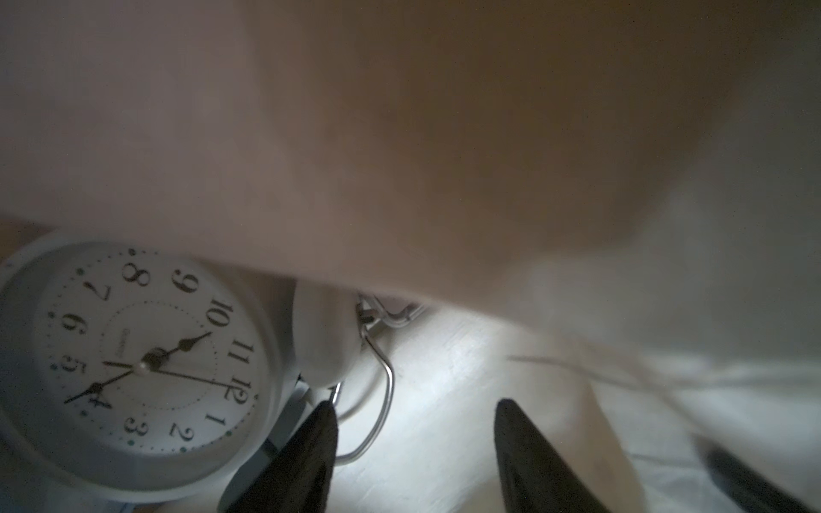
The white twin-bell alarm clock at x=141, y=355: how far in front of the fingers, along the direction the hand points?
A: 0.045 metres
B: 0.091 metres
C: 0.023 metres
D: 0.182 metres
C
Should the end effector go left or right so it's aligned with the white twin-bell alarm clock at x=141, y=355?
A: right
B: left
B
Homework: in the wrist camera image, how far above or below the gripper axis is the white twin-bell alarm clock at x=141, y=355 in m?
0.002 metres up.
